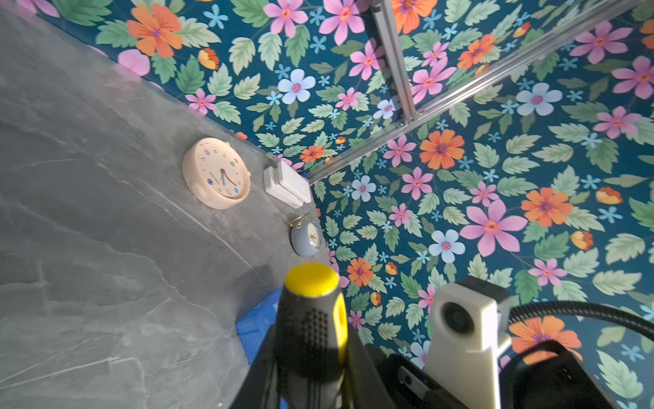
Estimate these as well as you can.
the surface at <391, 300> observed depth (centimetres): 69.7
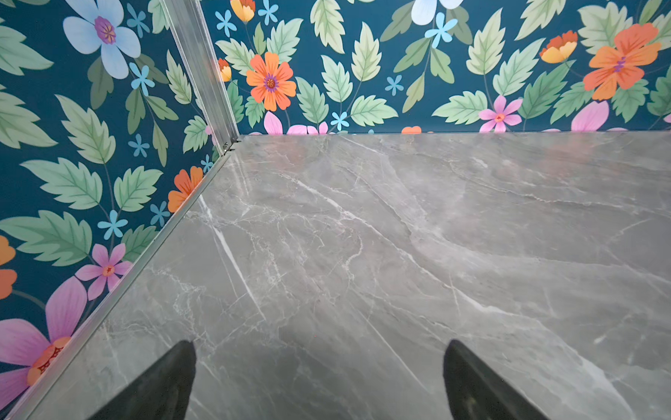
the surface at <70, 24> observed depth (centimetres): 24.0
